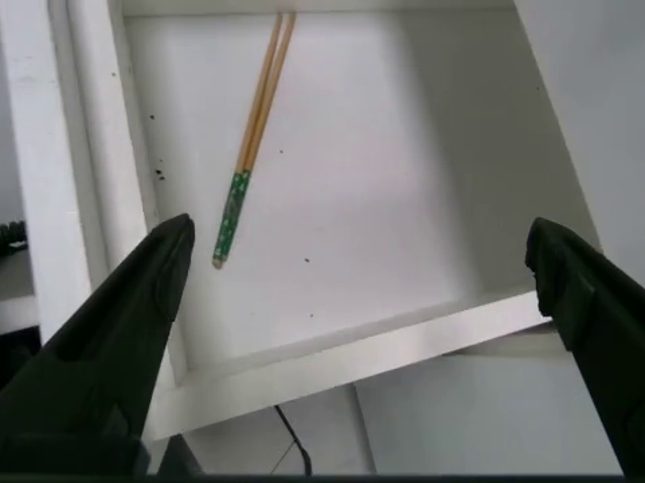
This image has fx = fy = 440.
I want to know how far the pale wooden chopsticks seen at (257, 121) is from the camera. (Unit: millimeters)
It's about 361 mm away.
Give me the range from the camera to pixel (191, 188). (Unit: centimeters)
Its depth is about 34.3 cm.
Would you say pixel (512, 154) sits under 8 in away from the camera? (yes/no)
No.
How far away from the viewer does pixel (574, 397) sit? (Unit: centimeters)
Its depth is about 23.4 cm.
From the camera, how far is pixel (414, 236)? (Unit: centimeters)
It's roughly 37.2 cm from the lens.
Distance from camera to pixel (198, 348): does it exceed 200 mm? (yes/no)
Yes.
